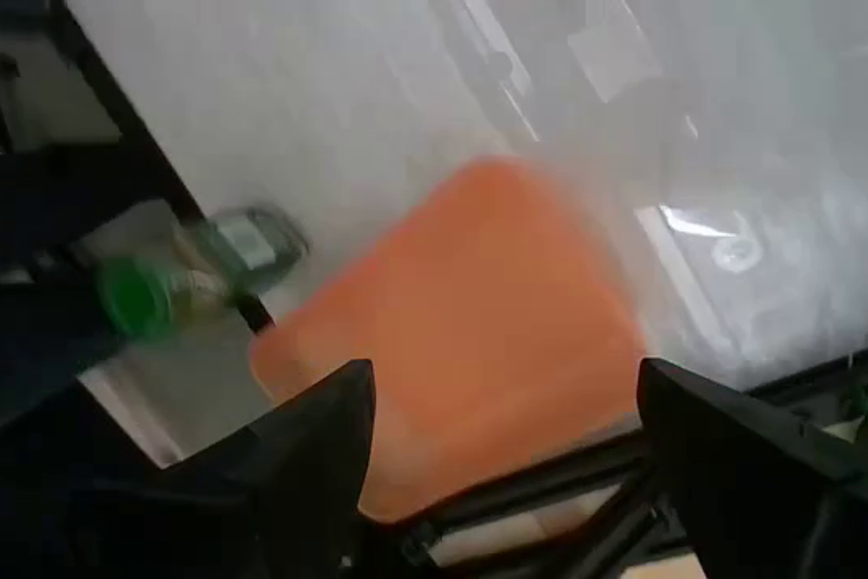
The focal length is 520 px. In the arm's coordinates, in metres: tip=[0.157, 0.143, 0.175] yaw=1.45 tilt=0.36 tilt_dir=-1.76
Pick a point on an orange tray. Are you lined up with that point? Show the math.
Orange tray: pixel (479, 306)
Where the gripper would land: (606, 217)
Gap right in the picture ≈ -0.068 m
Gap up in the picture ≈ -0.059 m
Picture right, in the arm's axes = (cos(yaw), sin(yaw)) = (cos(1.45), sin(1.45)) = (0.121, 0.993)
Picture up, in the arm's axes = (-sin(yaw), cos(yaw)) = (-0.993, 0.121)
Move = gap right × picture right + gap up × picture up = -0.068 × (0.121, 0.993) + (-0.059) × (-0.993, 0.121) = (0.050, -0.075) m
Target = tip + move = (0.157, 0.143) + (0.050, -0.075) = (0.207, 0.068) m
Length of the move = √(0.050² + (-0.075)²) = 0.090 m
Lined up (within 0.02 m)? 0.090 ≥ 0.02, so no
